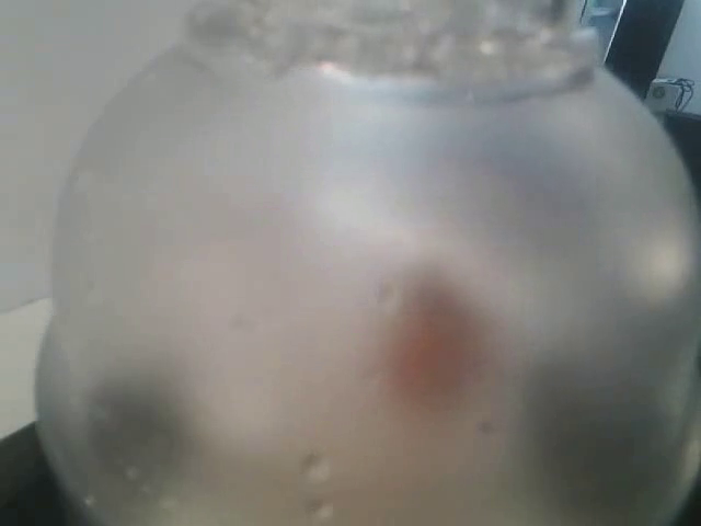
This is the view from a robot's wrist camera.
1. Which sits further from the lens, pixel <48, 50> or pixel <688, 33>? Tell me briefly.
Between pixel <688, 33> and pixel <48, 50>, the more distant from the lens is pixel <688, 33>.
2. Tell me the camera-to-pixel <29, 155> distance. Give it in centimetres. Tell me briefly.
Relative to the camera, pixel <29, 155> sits at a depth of 40.2 cm.
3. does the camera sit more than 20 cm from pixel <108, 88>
yes
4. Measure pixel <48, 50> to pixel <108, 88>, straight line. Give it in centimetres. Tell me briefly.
From pixel <48, 50> to pixel <108, 88> it is 5.4 cm.
